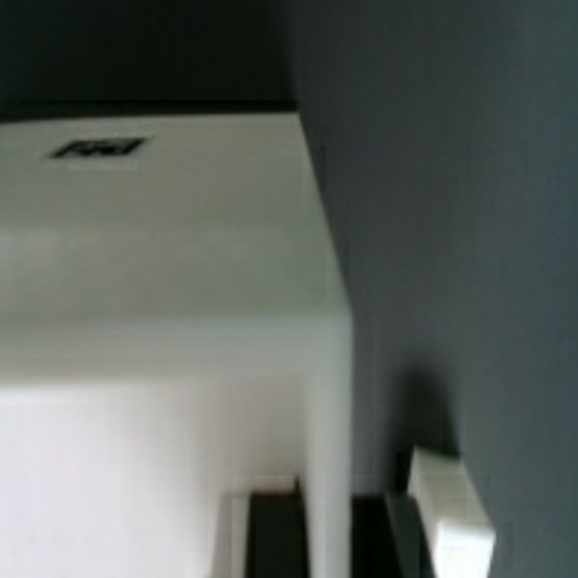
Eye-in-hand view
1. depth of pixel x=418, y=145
0.169 m.
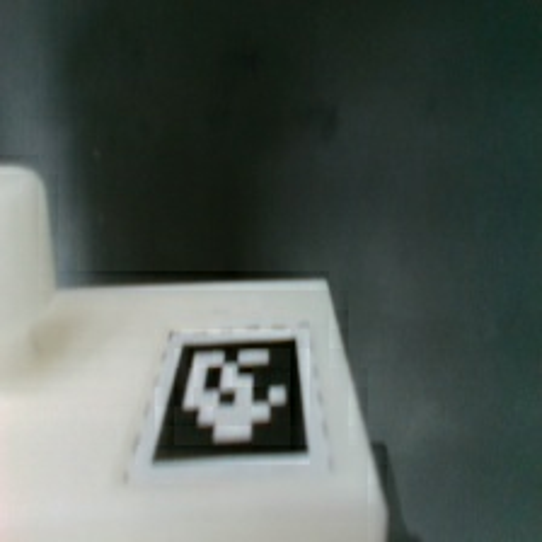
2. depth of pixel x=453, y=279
0.136 m.
